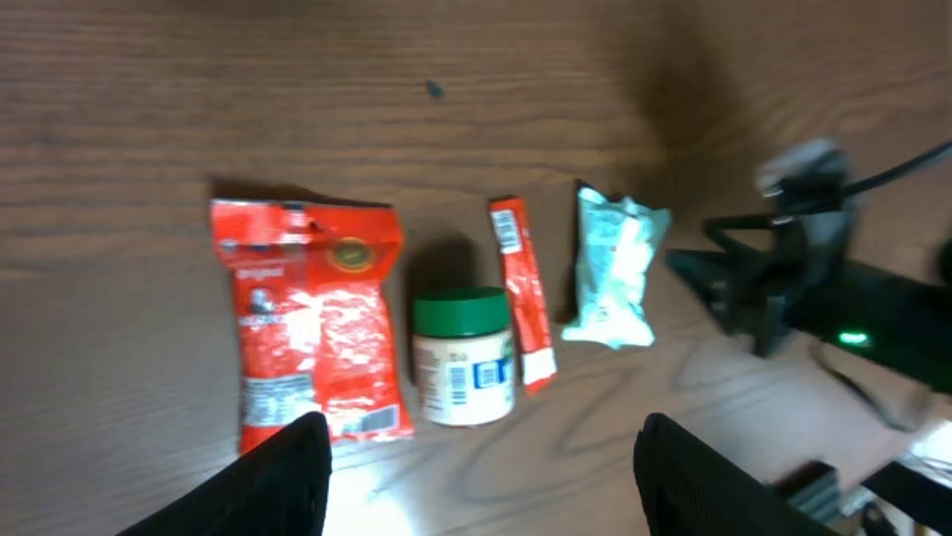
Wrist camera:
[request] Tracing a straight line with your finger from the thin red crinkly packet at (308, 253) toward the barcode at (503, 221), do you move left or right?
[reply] Right
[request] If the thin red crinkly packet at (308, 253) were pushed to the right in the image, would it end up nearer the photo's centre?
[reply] Yes
